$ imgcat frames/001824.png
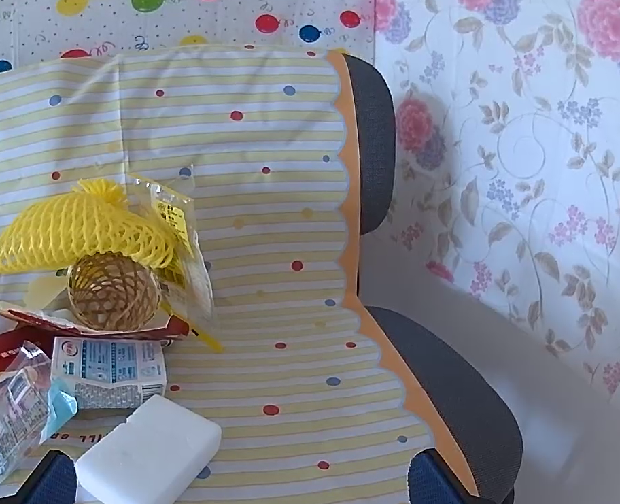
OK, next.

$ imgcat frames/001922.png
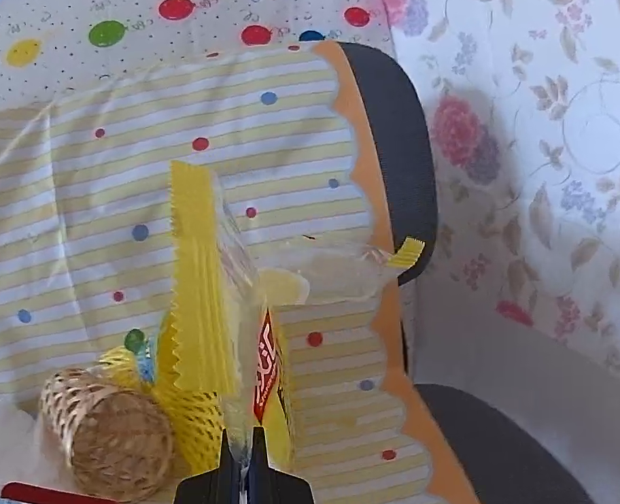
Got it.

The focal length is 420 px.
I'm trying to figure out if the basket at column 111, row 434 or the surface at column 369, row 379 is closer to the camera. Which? basket at column 111, row 434
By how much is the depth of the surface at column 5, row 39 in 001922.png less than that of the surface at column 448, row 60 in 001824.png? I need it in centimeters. 26.9
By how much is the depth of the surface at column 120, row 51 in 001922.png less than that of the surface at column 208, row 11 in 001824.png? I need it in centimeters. 12.6
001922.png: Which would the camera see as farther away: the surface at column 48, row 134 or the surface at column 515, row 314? surface at column 515, row 314
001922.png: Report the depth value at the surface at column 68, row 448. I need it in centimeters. 22.0
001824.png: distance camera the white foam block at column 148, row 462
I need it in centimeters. 25.2
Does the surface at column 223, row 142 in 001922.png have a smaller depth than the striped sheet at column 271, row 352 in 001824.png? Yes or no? Yes.
